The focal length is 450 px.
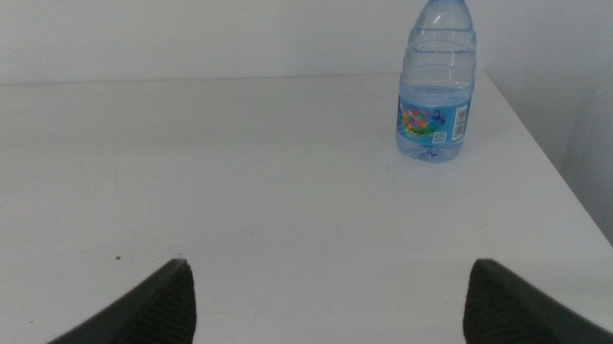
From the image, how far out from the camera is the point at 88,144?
1.594ft

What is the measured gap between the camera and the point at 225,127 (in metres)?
0.51

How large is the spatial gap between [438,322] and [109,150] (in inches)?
14.41

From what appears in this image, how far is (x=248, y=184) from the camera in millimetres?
420

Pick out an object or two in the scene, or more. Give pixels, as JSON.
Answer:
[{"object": "upright clear water bottle", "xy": [437, 80]}]

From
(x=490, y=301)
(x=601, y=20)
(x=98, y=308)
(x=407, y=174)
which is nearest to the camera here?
(x=490, y=301)

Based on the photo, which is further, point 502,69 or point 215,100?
point 502,69

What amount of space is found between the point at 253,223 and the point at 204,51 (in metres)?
0.33

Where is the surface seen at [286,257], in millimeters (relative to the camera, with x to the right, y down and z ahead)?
(-16, 66, 343)

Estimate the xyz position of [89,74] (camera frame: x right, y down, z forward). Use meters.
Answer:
(-0.305, -0.137, 0.633)

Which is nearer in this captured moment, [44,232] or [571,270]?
[571,270]

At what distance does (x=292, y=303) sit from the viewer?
307mm

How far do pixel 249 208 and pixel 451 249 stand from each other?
0.558 feet

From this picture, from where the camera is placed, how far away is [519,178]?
0.41 m

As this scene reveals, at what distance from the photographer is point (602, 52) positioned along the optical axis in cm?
57.0

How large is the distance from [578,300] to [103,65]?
2.010ft

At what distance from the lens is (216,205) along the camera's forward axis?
1.298 ft

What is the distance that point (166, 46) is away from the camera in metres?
0.60
